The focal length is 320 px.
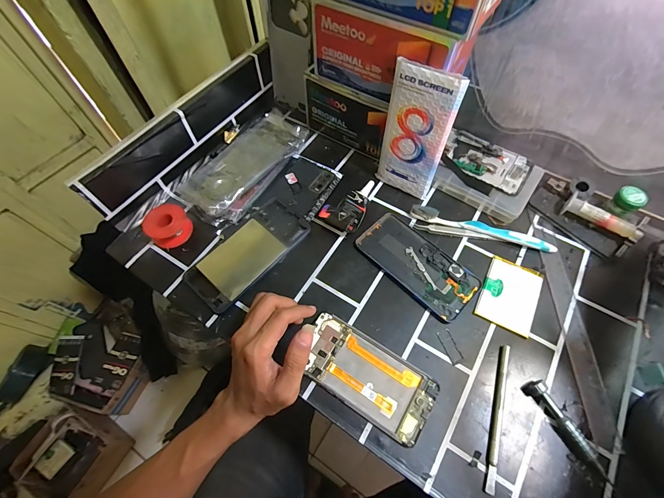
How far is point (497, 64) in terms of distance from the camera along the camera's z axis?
395 millimetres

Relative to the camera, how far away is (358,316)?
37.4 centimetres

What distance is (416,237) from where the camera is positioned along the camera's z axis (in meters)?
0.42

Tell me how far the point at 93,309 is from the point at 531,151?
1.34 m

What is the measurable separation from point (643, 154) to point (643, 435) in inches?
12.11

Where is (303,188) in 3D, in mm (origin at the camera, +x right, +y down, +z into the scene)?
(-42, -88, 455)

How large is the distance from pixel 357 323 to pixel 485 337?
14.6cm

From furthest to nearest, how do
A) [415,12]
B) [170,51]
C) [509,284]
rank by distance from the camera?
[170,51] → [509,284] → [415,12]

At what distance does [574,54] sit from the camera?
1.140 ft

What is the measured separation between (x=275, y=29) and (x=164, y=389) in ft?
3.52

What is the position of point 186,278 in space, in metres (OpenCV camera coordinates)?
(-0.185, 0.037, 0.399)

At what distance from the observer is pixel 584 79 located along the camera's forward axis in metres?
0.36

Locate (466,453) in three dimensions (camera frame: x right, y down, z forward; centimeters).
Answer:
(13.1, 20.0, 30.7)

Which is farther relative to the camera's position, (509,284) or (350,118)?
(350,118)

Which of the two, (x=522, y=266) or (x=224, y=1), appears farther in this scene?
(x=224, y=1)

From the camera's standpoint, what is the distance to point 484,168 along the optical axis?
437 millimetres

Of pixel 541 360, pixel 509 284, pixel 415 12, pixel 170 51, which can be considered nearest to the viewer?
pixel 415 12

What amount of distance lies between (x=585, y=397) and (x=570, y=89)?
34.4 centimetres

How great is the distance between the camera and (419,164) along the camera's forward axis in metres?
0.41

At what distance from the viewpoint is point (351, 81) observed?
41.2 centimetres

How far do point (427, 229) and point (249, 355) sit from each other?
27.4 centimetres

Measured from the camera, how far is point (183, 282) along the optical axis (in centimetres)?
39.7
